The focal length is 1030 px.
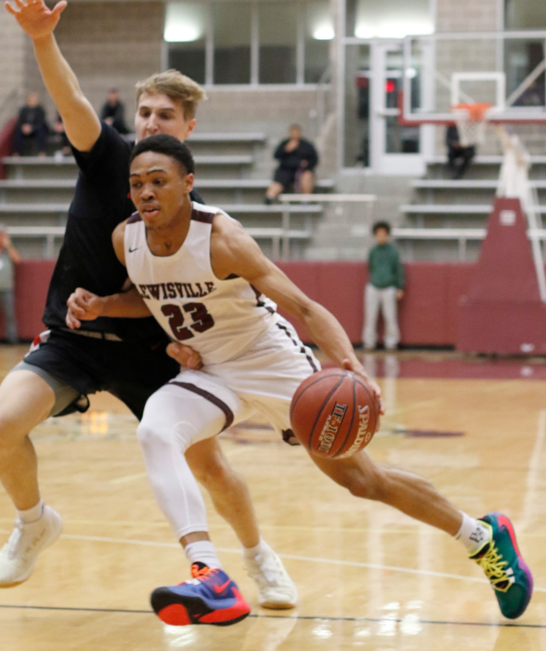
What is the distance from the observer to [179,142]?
350 cm

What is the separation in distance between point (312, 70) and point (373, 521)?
1772 cm

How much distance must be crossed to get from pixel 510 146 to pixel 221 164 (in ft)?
24.5

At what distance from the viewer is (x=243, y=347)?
3.75 metres

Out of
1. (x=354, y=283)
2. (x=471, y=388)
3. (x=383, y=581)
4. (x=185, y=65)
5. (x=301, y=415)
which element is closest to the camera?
(x=301, y=415)

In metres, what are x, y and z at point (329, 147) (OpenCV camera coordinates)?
(1.09, -3.44, 19.89)

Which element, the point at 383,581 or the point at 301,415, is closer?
the point at 301,415

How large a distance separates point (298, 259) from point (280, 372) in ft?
43.6

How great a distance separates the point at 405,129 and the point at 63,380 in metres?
17.2

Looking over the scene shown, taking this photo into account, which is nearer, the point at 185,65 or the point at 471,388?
the point at 471,388

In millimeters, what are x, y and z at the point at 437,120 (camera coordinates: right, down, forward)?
(2269, -2832, 14195)

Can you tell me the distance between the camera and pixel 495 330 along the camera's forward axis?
45.4 ft

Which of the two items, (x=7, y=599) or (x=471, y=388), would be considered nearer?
(x=7, y=599)

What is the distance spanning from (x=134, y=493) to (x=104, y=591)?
180 centimetres

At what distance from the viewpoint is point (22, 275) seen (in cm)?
1666

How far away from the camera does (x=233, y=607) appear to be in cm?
303

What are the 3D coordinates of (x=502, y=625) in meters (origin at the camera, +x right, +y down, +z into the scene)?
(0.80, 1.05, 3.59)

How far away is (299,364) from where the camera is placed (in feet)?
12.4

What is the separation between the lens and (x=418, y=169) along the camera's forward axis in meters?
20.1

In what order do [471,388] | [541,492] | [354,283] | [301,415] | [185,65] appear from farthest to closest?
[185,65], [354,283], [471,388], [541,492], [301,415]

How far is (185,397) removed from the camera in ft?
11.6

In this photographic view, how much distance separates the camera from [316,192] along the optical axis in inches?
730

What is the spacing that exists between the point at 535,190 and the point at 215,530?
1367cm
